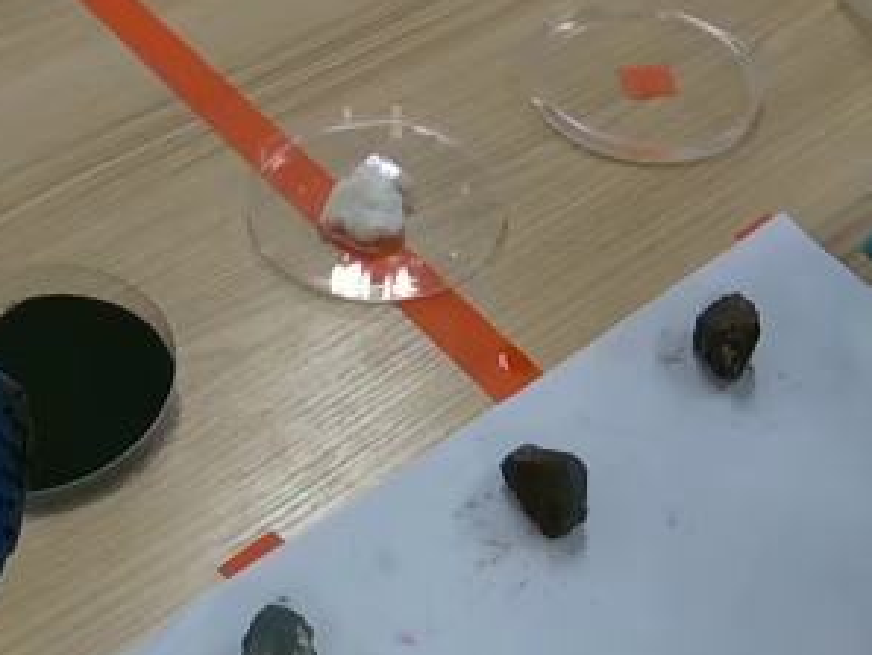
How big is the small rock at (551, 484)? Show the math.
True size ≈ 2.7 cm
Edges: (526, 446), (578, 524)
Apparent size = sqrt((578 - 526)^2 + (524 - 446)^2) = 94 px
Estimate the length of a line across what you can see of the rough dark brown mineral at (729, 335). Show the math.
True size ≈ 2.4 cm
Edges: (701, 364), (755, 310)
Apparent size = sqrt((755 - 701)^2 + (364 - 310)^2) = 76 px
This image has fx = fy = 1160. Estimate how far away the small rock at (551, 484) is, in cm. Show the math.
Depth = focal length * true size / apparent size = 1160 * 2.7 / 94 = 33.3 cm
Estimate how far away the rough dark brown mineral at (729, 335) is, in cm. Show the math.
Depth = focal length * true size / apparent size = 1160 * 2.4 / 76 = 36.6 cm
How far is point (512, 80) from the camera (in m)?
0.457
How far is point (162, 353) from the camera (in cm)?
36.5
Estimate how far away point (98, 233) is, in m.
0.404
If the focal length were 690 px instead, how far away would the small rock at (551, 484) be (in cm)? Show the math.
Depth = focal length * true size / apparent size = 690 * 2.7 / 94 = 19.8 cm
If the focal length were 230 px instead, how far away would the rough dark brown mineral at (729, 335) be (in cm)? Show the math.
Depth = focal length * true size / apparent size = 230 * 2.4 / 76 = 7.3 cm
